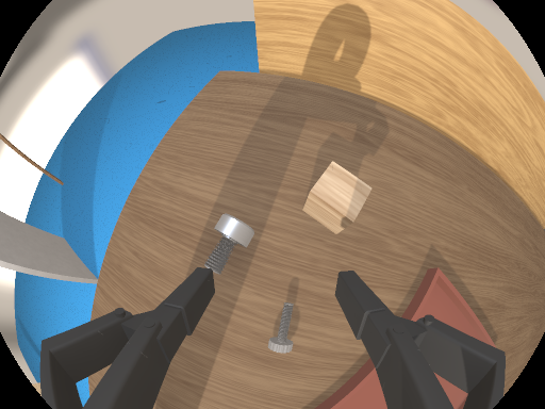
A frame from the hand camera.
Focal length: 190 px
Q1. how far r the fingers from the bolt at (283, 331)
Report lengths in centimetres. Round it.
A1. about 6 centimetres

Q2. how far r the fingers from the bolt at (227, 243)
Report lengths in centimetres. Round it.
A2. about 6 centimetres

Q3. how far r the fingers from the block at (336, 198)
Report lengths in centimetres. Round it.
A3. about 7 centimetres

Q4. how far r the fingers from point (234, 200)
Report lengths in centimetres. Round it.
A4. about 10 centimetres

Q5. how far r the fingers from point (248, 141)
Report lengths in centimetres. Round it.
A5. about 16 centimetres

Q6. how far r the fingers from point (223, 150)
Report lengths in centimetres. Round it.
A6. about 15 centimetres

